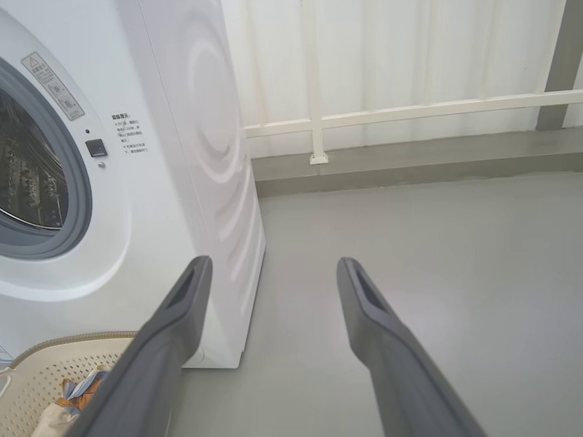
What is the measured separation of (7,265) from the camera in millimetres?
484

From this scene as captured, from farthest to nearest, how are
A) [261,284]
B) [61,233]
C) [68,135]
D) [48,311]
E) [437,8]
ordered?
[437,8]
[261,284]
[48,311]
[61,233]
[68,135]

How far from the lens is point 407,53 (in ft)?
3.494

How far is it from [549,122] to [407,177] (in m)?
0.571

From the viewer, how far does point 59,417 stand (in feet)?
1.526

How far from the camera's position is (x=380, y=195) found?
1086 millimetres

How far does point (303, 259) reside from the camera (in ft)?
2.816

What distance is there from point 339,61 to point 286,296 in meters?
0.818

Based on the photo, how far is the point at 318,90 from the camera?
1089mm

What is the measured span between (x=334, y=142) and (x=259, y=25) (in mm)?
514

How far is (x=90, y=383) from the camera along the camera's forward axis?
1.716 feet

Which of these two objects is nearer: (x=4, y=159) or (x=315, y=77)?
(x=4, y=159)

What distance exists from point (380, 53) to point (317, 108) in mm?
265

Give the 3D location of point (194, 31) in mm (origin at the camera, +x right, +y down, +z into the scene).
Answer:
(-140, -269, 442)

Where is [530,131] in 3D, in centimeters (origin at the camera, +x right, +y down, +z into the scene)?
(86.9, -31.8, 120.7)

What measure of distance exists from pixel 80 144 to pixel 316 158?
3.003ft

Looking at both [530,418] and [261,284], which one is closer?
[530,418]

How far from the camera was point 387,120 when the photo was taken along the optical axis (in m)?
1.145

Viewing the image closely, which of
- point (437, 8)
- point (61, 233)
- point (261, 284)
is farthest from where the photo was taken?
point (437, 8)

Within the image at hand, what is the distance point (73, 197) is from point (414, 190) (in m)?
0.986

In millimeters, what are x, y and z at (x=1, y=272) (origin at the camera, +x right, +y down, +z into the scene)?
(-491, 93, 491)

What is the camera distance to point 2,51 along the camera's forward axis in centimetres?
31.2

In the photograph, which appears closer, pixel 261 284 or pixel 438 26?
pixel 261 284
